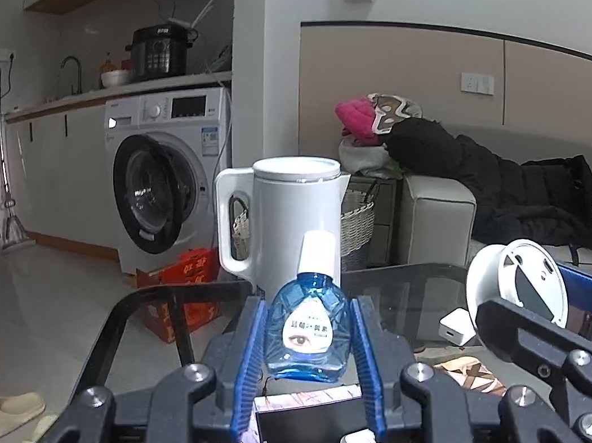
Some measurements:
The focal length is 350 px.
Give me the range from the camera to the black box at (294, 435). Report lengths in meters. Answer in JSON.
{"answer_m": 0.26}
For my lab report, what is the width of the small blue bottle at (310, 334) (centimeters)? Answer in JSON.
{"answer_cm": 3}
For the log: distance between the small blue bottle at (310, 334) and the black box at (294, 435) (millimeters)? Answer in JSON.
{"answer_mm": 211}
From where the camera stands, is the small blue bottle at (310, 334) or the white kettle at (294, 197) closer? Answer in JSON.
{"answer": "small blue bottle"}
